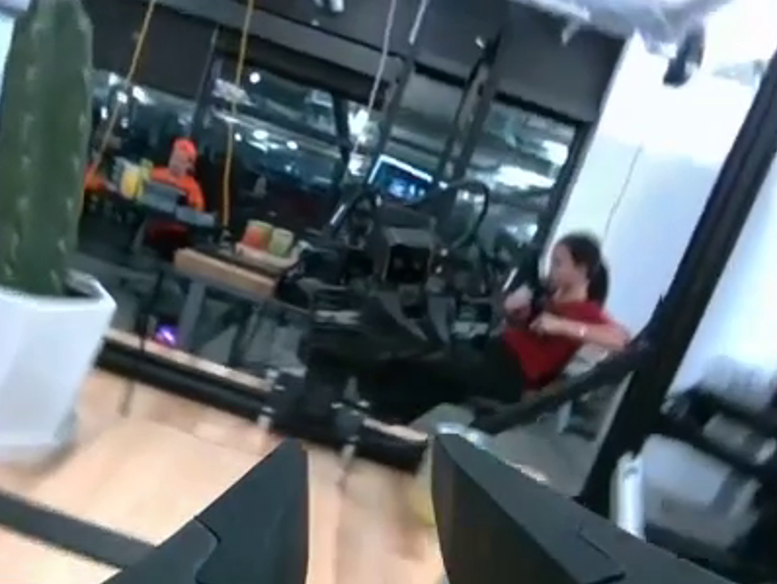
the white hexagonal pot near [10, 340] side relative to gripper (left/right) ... left
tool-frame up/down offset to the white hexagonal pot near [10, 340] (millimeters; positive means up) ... -92
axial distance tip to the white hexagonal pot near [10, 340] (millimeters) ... 337
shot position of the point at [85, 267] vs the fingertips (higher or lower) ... higher
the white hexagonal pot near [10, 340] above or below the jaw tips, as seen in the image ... above
